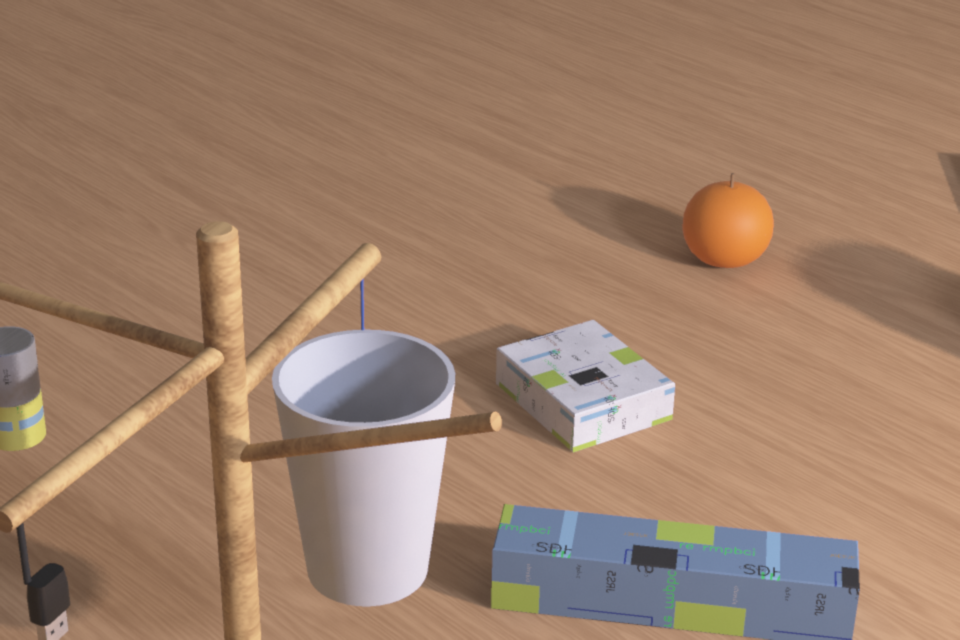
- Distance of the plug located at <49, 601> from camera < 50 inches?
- yep
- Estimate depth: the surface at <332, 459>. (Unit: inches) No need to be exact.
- 31 inches
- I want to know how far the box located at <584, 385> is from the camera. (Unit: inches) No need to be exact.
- 43 inches
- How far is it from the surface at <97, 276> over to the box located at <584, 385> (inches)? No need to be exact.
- 15 inches
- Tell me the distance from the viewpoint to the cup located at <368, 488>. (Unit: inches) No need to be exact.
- 31 inches
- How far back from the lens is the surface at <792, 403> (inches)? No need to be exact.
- 45 inches
